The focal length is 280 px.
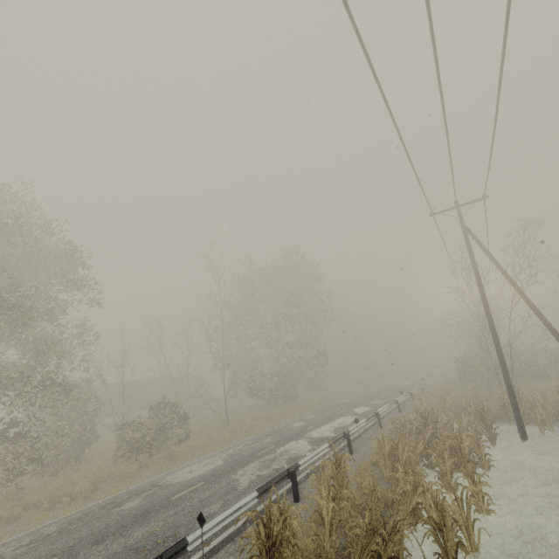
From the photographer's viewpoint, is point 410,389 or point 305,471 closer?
point 305,471

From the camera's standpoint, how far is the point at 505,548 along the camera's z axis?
270 inches

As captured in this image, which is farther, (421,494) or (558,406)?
(558,406)

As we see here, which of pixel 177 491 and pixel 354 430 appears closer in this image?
pixel 177 491

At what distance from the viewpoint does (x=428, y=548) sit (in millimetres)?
7270

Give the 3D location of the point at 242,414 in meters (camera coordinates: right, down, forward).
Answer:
(-4.12, 14.99, 31.05)

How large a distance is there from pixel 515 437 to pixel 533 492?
5.87 metres

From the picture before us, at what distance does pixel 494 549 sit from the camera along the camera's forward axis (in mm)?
6883

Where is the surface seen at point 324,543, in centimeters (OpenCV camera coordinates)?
(104, 609, 645)

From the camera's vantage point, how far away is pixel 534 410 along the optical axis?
14719 millimetres

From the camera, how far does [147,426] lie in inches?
711

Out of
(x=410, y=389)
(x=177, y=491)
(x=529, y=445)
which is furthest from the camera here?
(x=410, y=389)

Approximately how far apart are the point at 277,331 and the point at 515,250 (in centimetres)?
2225

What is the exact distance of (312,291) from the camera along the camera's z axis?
34.3 m

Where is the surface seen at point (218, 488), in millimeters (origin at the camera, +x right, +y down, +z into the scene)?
(-2352, 8104, 10828)

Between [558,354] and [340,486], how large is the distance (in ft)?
106

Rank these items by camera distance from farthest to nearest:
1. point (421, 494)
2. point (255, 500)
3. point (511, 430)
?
point (511, 430), point (255, 500), point (421, 494)

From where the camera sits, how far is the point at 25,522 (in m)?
10.8

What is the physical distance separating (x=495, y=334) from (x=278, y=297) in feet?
83.4

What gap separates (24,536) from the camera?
9281 millimetres
